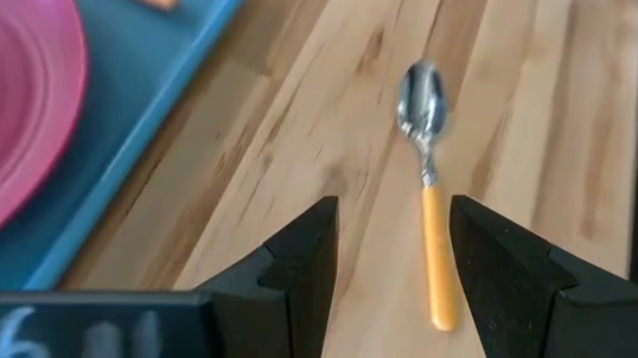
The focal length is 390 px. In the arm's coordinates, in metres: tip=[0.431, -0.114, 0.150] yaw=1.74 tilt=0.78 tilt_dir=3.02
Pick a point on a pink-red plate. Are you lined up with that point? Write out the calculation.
Pink-red plate: at (33, 39)
Where the gripper would land if lowered vertically: (314, 267)
Offset right in the image: about -0.184 m
Offset up in the image: about 0.129 m
Image right, in the arm's axes = (cos(yaw), sin(yaw)) = (cos(1.74), sin(1.74)) = (-0.168, 0.986)
Image up, in the arm's axes = (-sin(yaw), cos(yaw)) = (-0.986, -0.168)
Move = offset right * image right + offset up * image up = -0.184 * (-0.168, 0.986) + 0.129 * (-0.986, -0.168) = (-0.096, -0.203) m
Target = tip + move = (0.431, -0.114) + (-0.096, -0.203) = (0.335, -0.317) m
Distance to move = sqrt((-0.096)^2 + (-0.203)^2) = 0.225 m
Lined up (within 0.02 m)? 0.225 >= 0.02, so no
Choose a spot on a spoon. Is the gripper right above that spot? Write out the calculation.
Spoon: at (421, 109)
Where the gripper would land if lowered vertically: (314, 267)
Offset right in the image: about 0.075 m
Offset up in the image: about 0.116 m
Image right, in the arm's axes = (cos(yaw), sin(yaw)) = (cos(1.74), sin(1.74)) = (-0.168, 0.986)
Image up, in the arm's axes = (-sin(yaw), cos(yaw)) = (-0.986, -0.168)
Move = offset right * image right + offset up * image up = 0.075 * (-0.168, 0.986) + 0.116 * (-0.986, -0.168) = (-0.127, 0.054) m
Target = tip + move = (0.431, -0.114) + (-0.127, 0.054) = (0.304, -0.060) m
Distance to move = sqrt((-0.127)^2 + 0.054^2) = 0.138 m
Lined up (within 0.02 m)? 0.138 >= 0.02, so no
